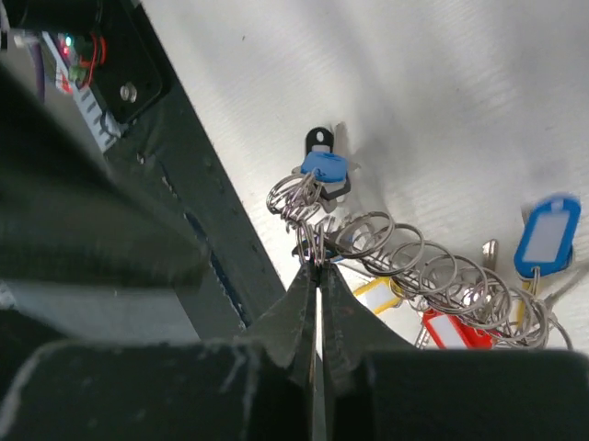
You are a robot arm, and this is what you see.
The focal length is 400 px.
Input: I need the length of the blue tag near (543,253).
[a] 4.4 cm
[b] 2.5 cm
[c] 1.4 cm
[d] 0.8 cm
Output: [a]
